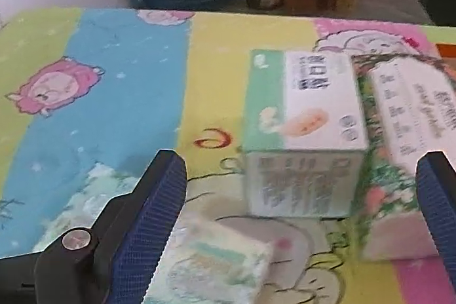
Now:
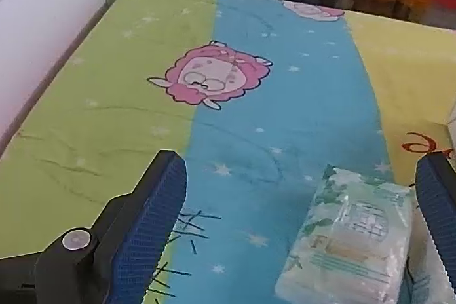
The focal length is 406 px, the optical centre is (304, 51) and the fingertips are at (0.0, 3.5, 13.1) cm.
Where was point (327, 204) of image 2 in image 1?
[77, 193]
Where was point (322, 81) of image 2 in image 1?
[143, 84]
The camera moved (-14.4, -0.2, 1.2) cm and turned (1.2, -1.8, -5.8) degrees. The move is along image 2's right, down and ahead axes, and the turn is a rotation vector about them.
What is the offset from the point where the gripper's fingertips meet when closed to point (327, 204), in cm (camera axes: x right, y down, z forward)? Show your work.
Same point in image 1: (77, 193)
Lens distortion: too large to triangulate
Depth by eye ≈ 18.8 cm
Right of the camera ≈ 1.1 cm
Down from the camera ≈ 7.5 cm
From the fingertips = (right, down, depth) − fingertips = (1.1, 7.5, 18.8) − (0.0, 3.5, 13.1) = (1.1, 4.0, 5.7) cm
Between the fingers? no
